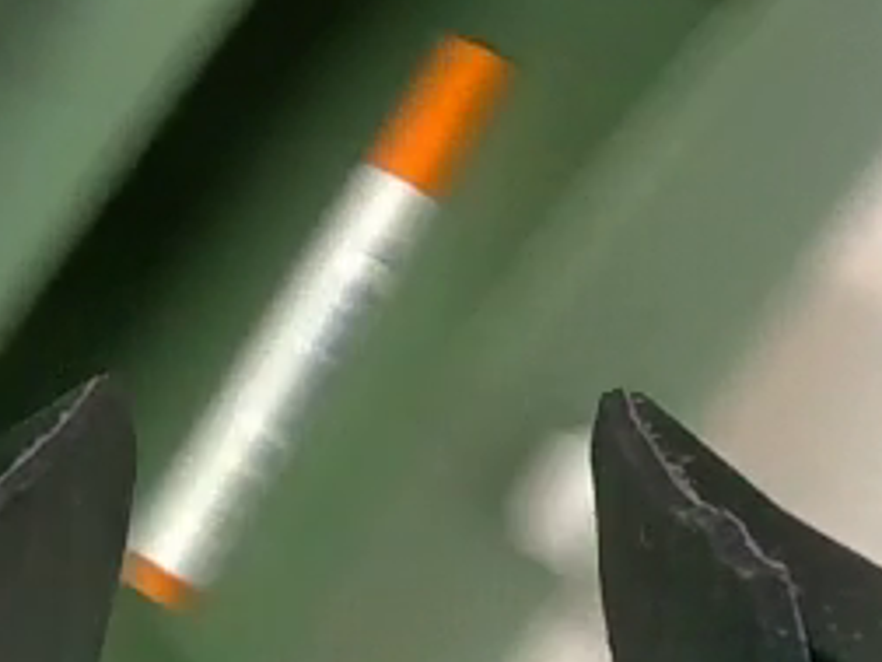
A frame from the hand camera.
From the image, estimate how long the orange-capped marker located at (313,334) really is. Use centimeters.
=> 12.6cm
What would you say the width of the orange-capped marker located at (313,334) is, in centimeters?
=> 1.8cm
